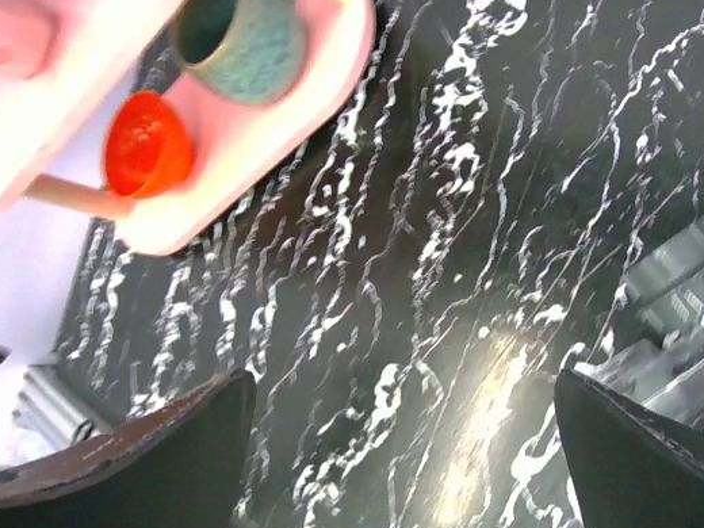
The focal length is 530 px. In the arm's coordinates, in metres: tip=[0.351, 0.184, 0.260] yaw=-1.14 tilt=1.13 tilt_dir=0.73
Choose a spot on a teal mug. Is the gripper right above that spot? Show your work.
Teal mug: pixel (237, 34)
Going straight down, the gripper lands at: (596, 385)
Gap right in the image ≈ -0.234 m
Gap up in the image ≈ 0.283 m
Image right, in the arm's axes = (cos(yaw), sin(yaw)) = (cos(-1.14), sin(-1.14)) = (0.418, -0.909)
Image up, in the arm's axes = (-sin(yaw), cos(yaw)) = (0.909, 0.418)
Move = gap right × image right + gap up × image up = -0.234 × (0.418, -0.909) + 0.283 × (0.909, 0.418) = (0.159, 0.331) m
Goal = tip + move = (0.351, 0.184) + (0.159, 0.331) = (0.510, 0.515) m
Length of the move = √(0.159² + 0.331²) = 0.367 m
Lined up (within 0.02 m)? 0.367 ≥ 0.02, so no
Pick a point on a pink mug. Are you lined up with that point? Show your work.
Pink mug: pixel (12, 27)
Going straight down, the gripper lands at: (596, 385)
Gap right in the image ≈ -0.331 m
Gap up in the image ≈ 0.254 m
Image right, in the arm's axes = (cos(yaw), sin(yaw)) = (cos(-1.14), sin(-1.14)) = (0.418, -0.909)
Image up, in the arm's axes = (-sin(yaw), cos(yaw)) = (0.909, 0.418)
Move = gap right × image right + gap up × image up = -0.331 × (0.418, -0.909) + 0.254 × (0.909, 0.418) = (0.093, 0.407) m
Goal = tip + move = (0.351, 0.184) + (0.093, 0.407) = (0.444, 0.591) m
Length of the move = √(0.093² + 0.407²) = 0.417 m
Lined up (within 0.02 m)? 0.417 ≥ 0.02, so no
